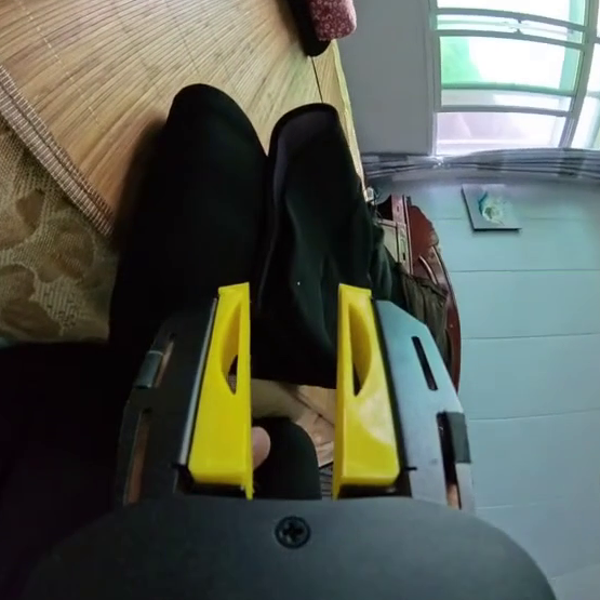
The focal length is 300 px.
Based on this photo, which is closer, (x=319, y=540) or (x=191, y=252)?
(x=319, y=540)

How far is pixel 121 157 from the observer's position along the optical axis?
163 millimetres

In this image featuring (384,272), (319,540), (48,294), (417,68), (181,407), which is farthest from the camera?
(417,68)

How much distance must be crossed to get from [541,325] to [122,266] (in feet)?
9.283

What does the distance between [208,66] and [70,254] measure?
0.799 feet

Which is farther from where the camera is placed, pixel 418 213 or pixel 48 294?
pixel 418 213

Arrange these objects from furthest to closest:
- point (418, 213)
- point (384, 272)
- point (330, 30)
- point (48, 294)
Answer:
1. point (418, 213)
2. point (384, 272)
3. point (330, 30)
4. point (48, 294)

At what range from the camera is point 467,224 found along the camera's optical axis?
2.680 metres

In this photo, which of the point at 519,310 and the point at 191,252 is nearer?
the point at 191,252

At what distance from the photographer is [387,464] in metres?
0.064

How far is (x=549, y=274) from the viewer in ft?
7.230

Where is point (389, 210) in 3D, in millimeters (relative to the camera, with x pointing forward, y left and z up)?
(2675, -833, 824)

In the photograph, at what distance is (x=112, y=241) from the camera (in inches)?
6.62

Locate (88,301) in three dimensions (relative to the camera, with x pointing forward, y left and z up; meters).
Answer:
(0.175, 0.143, -0.001)

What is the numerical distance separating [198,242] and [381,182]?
3240 mm

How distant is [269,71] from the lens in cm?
41.7

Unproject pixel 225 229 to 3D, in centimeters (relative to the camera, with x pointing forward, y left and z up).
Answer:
(17.7, 4.5, 4.2)

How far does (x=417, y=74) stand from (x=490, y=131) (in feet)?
3.693

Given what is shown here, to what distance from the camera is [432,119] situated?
240.1 centimetres

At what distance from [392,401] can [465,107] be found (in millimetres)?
3296

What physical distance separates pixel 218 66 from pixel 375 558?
15.69 inches

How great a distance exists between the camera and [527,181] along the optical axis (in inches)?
104.86

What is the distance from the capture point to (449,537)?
0.044 meters
